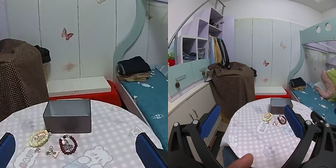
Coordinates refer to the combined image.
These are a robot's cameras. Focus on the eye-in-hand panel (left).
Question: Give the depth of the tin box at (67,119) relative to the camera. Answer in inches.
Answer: About 16.9 in

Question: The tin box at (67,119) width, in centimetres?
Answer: About 14.1 cm

